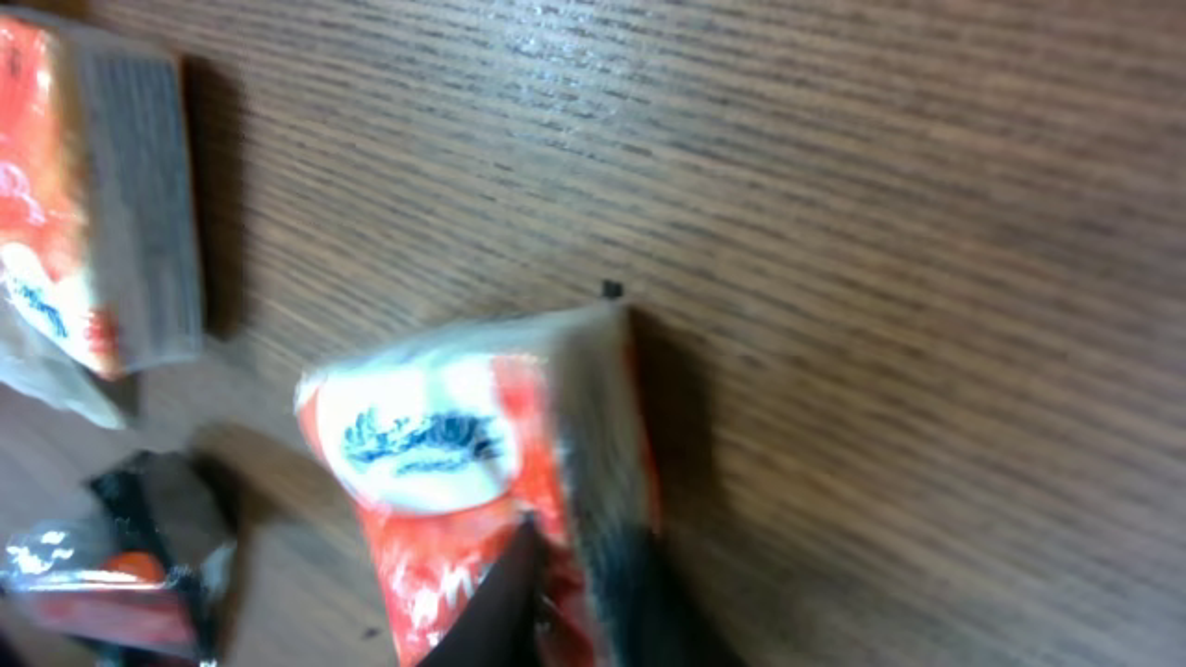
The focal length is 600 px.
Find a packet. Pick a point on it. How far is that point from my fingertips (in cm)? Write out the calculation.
Where the fingertips would meet: pixel (585, 552), depth ≈ 9.5 cm
Packet: pixel (471, 427), depth ≈ 8.4 cm
Forward = object depth − fingertip depth = 8.4 − 9.5 = -1.1 cm
Right of the fingertips ≈ -1.6 cm
Down from the fingertips ≈ -2.2 cm
Total distance = √(forward² + right² + down²) = √((-1.1)² + (-1.6)² + (-2.2)²) = 2.9 cm
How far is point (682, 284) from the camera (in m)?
0.091
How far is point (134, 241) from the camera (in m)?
0.131
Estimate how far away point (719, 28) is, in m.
0.079
